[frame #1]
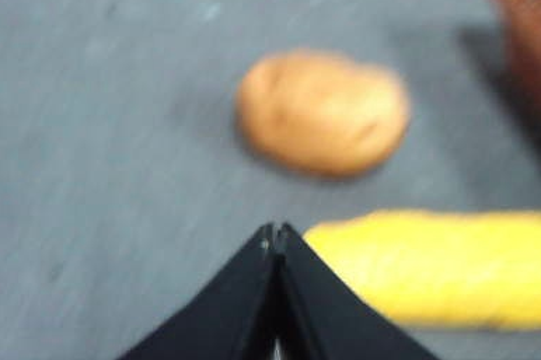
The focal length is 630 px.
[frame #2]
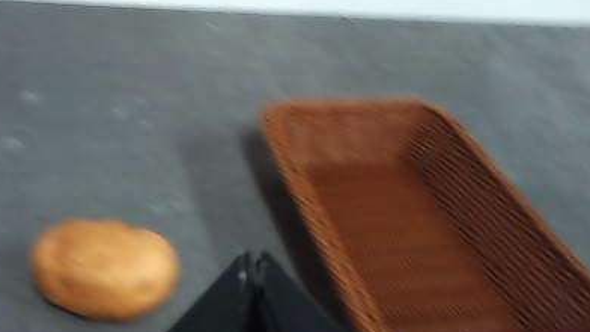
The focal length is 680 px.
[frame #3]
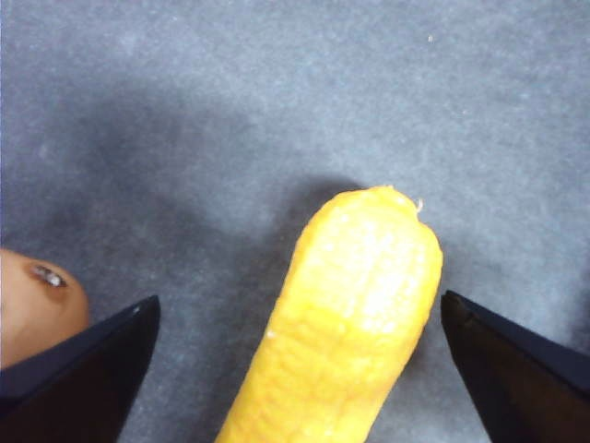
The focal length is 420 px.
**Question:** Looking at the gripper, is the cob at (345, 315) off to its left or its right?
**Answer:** Should be right.

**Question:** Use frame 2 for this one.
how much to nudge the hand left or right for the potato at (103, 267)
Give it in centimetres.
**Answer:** 9.2 centimetres left, approximately.

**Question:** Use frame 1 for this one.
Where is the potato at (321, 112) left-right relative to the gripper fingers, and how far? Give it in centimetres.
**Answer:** Around 2.3 centimetres right.

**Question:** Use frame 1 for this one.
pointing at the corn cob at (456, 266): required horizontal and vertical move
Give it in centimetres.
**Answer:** The move is 7.4 centimetres right and 7.8 centimetres down.

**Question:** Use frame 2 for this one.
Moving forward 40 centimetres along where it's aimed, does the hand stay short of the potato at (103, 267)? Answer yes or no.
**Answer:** No

